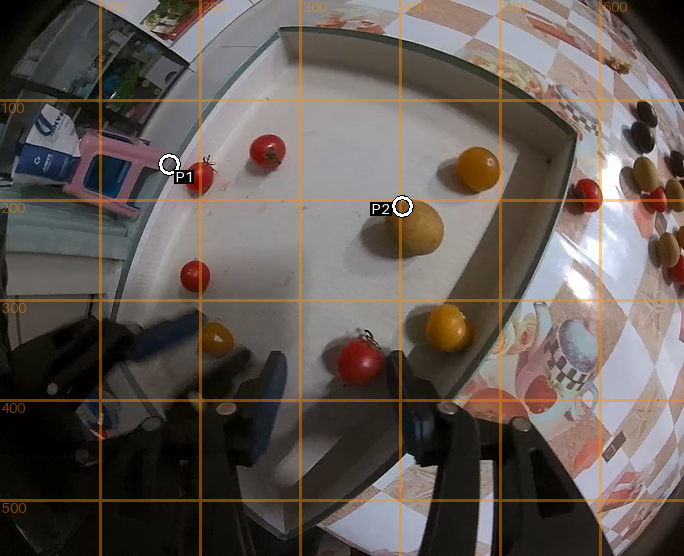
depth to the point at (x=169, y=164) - 5.5 in
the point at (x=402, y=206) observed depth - 4.2 in
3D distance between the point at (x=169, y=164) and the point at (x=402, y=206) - 6.1 in
